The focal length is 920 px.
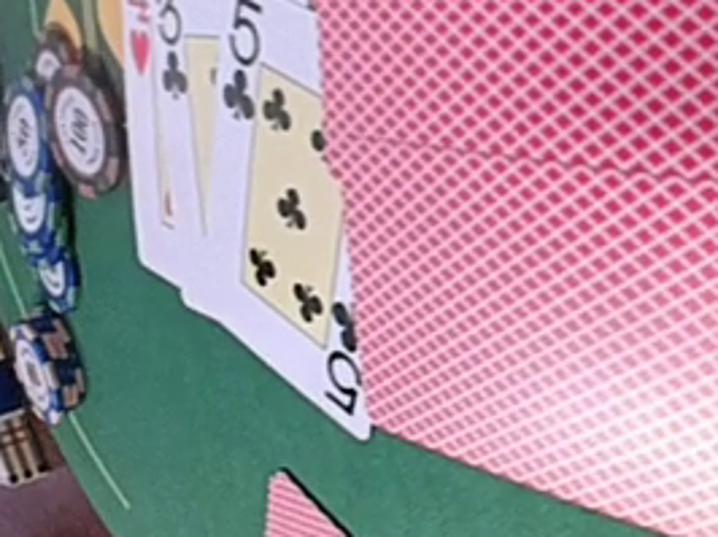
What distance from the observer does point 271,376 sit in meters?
0.225

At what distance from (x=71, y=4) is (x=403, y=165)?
142 millimetres

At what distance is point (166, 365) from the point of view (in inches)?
10.53

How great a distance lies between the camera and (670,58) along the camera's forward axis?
0.394 ft

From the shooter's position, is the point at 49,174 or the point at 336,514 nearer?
the point at 336,514

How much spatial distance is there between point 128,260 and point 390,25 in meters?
0.137

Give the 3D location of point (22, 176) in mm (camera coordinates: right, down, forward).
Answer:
(-112, -27, 292)

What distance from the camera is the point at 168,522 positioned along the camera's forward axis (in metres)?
0.307

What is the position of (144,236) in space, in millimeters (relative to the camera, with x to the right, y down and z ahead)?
(-60, -8, 255)

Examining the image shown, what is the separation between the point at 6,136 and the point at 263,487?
15.0 cm

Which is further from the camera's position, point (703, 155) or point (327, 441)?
point (327, 441)

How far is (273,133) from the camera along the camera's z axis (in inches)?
7.63

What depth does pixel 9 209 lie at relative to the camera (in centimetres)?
34.1

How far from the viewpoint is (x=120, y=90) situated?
0.245 meters

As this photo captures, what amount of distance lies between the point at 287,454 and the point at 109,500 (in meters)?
0.150

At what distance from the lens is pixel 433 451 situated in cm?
18.6

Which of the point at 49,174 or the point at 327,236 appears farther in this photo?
the point at 49,174

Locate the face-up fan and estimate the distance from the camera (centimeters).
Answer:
(244, 176), 20.7 centimeters
